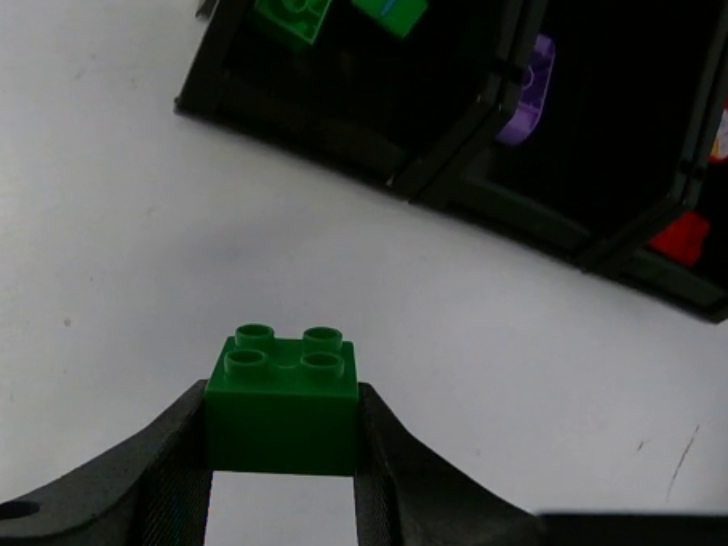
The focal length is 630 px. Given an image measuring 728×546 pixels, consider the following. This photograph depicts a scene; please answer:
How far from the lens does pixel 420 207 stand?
0.355 metres

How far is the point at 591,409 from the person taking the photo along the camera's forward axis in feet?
1.381

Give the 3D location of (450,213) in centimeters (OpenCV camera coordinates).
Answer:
(4.4, -3.0, 33.3)

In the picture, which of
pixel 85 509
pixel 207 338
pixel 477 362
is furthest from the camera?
pixel 477 362

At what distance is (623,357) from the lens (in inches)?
16.96

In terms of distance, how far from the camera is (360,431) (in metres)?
0.120

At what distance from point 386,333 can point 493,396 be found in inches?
3.38

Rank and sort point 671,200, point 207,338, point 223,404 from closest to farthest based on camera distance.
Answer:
point 223,404 < point 207,338 < point 671,200

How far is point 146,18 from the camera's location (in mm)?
285

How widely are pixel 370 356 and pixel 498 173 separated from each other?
0.428ft

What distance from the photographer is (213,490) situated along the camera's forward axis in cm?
30.9

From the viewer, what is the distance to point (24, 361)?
26.6 cm

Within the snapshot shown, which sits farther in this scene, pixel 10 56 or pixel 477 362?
pixel 477 362

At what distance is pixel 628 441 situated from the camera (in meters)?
0.438

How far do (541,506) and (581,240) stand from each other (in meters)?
0.176

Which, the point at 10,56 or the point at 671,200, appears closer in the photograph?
the point at 10,56

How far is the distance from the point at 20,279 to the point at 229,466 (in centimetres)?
18.6

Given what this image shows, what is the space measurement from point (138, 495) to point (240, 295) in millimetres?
236

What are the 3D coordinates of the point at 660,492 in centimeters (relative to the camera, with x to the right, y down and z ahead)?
(21.2, 15.7, 45.5)

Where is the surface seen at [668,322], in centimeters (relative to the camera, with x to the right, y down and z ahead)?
(20.9, 3.5, 44.8)

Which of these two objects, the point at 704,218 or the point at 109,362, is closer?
the point at 109,362

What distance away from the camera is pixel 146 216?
288 millimetres

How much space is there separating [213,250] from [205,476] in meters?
0.192
